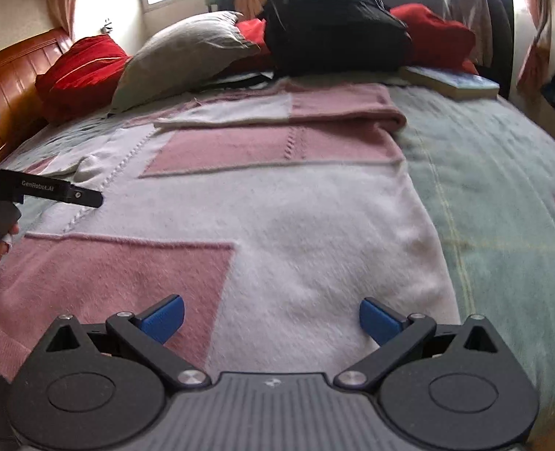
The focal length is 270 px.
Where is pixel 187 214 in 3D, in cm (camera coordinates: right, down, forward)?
(-7.6, -1.0, 22.2)

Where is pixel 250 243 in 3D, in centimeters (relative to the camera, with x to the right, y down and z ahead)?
(-1.9, 1.2, 18.9)

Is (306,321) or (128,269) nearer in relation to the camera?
(306,321)

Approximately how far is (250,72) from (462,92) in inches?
21.29

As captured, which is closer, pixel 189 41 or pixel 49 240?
pixel 49 240

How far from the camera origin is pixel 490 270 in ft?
0.502

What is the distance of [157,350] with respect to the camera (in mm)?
66

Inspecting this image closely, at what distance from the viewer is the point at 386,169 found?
0.232 metres

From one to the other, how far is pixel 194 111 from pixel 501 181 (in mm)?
446

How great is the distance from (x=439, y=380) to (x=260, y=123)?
33.9cm

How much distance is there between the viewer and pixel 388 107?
28.2 cm

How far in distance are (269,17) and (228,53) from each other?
0.464 feet

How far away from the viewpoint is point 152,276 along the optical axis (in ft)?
0.579

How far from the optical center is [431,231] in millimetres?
168

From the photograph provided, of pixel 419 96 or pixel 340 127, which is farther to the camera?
pixel 419 96

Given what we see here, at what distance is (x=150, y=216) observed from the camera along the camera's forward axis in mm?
226

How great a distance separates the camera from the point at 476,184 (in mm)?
225

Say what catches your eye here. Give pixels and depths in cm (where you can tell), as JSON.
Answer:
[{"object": "bedspread", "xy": [495, 204], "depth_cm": 20.2}, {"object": "grey pillow", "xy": [187, 50], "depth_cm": 59.1}, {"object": "book", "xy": [455, 81], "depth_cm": 47.5}, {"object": "black backpack", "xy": [334, 28], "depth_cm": 46.3}, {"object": "wooden headboard", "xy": [11, 90]}]
